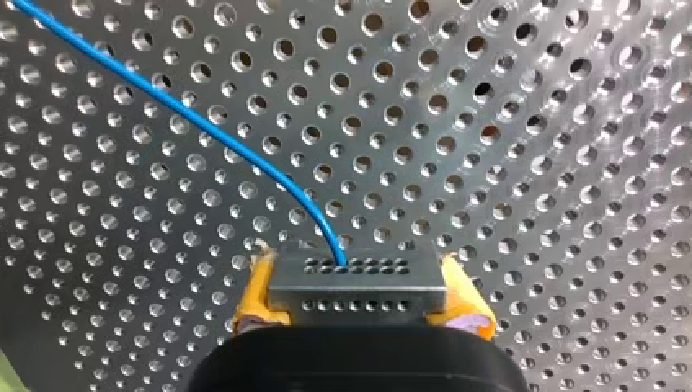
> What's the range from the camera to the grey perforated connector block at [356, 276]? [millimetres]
108 millimeters
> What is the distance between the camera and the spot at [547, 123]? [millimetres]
221 millimeters
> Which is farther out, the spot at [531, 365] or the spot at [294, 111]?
the spot at [531, 365]
